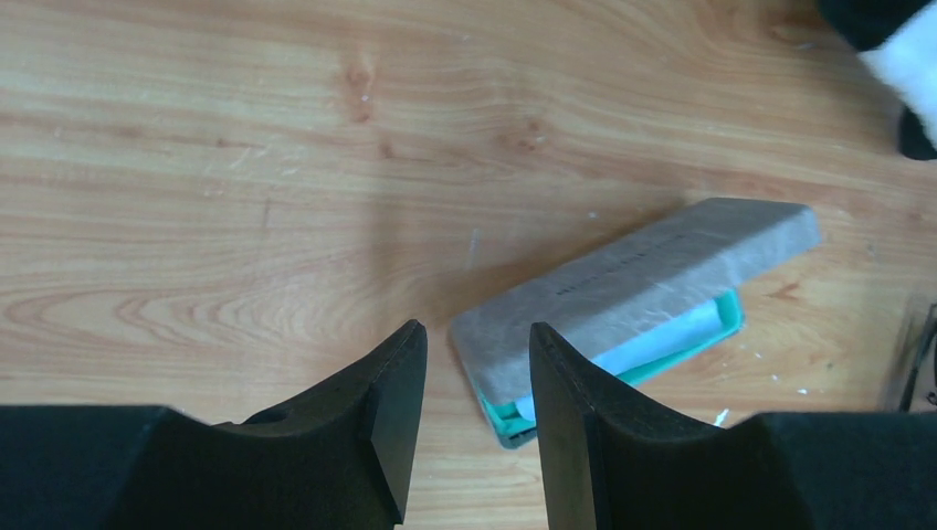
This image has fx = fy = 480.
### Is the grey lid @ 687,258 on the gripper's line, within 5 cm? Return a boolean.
False

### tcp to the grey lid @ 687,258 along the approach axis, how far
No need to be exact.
Roughly 0.05 m.

